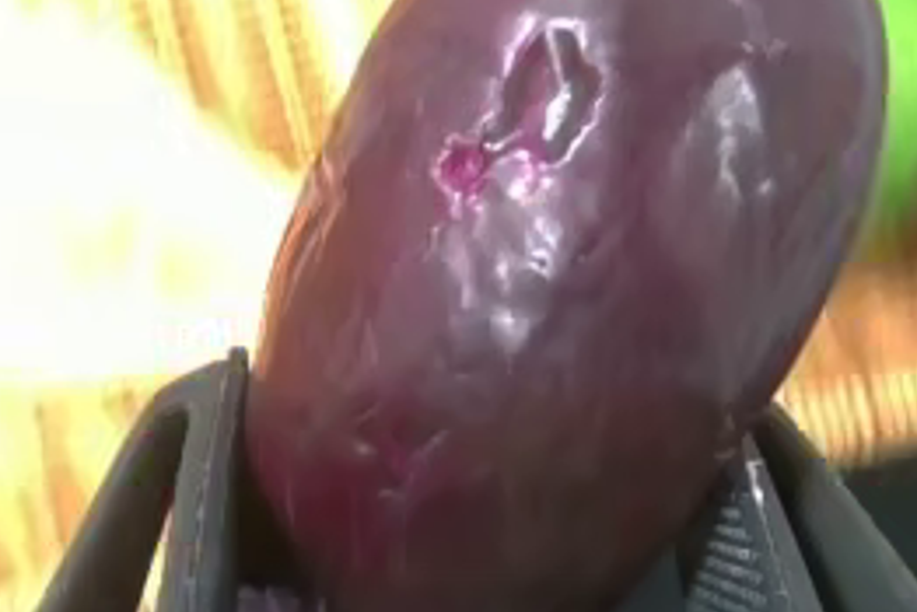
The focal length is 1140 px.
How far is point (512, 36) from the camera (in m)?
0.08
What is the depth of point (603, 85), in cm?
8.2
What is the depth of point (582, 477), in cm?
9.2
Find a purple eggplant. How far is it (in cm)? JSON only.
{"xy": [537, 306], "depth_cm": 8.5}
